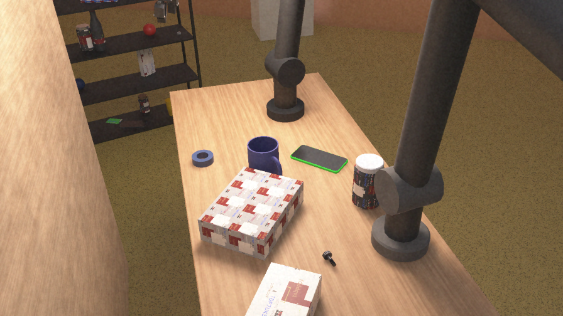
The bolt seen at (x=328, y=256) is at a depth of 1.0 m.
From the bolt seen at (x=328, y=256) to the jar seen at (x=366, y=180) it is 0.2 m.
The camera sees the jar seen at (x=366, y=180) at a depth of 1.1 m.
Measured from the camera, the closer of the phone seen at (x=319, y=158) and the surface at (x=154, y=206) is the phone seen at (x=319, y=158).
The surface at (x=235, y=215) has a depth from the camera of 1.1 m.
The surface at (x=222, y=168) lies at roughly 1.3 m from the camera.
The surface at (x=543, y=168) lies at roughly 2.6 m from the camera.
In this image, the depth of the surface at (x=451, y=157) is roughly 2.7 m.
